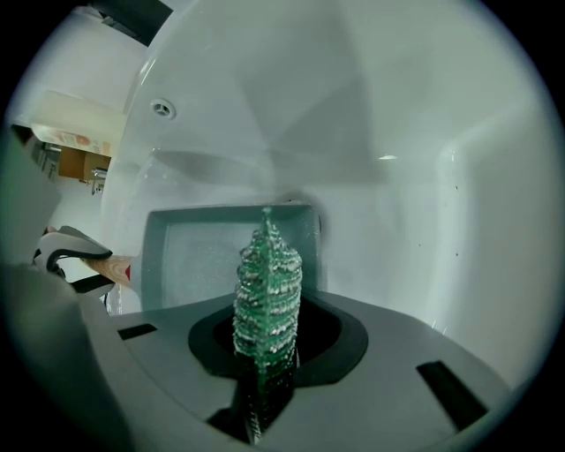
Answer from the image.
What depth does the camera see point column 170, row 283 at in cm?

13.9 cm

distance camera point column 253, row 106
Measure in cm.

8.1 cm

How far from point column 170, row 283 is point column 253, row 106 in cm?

21.9 cm

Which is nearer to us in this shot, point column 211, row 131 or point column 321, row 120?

point column 321, row 120

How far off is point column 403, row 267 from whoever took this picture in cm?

8.5 cm

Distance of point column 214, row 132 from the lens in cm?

11.2 cm

